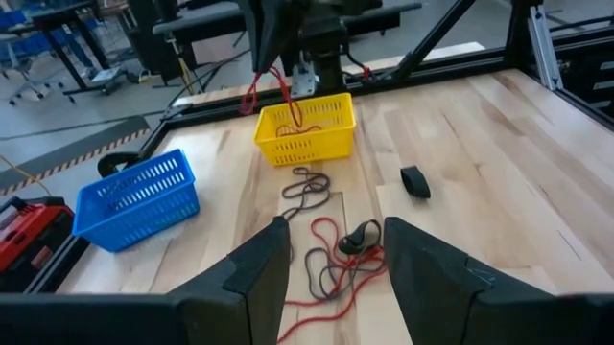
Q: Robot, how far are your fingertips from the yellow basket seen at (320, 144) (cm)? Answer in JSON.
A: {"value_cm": 35.5}
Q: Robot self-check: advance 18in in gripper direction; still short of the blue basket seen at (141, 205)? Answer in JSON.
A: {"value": false}
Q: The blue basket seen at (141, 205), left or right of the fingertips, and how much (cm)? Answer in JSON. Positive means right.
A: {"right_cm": -21.8}
